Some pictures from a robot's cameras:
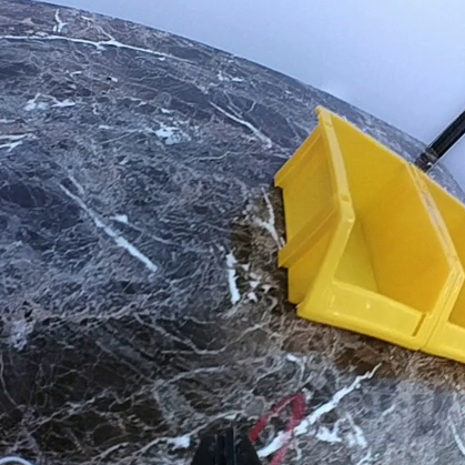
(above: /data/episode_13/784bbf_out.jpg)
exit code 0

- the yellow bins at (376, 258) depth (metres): 0.334
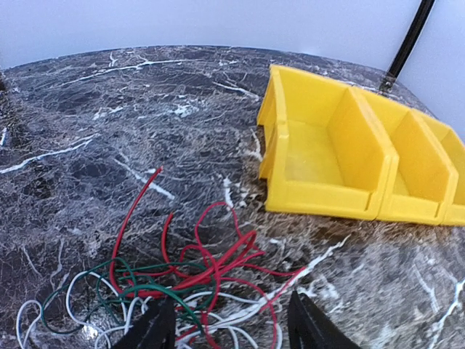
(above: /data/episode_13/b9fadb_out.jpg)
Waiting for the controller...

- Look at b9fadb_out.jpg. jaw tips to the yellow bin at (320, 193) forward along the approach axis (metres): 0.127
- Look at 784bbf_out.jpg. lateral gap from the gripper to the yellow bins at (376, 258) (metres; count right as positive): 0.145
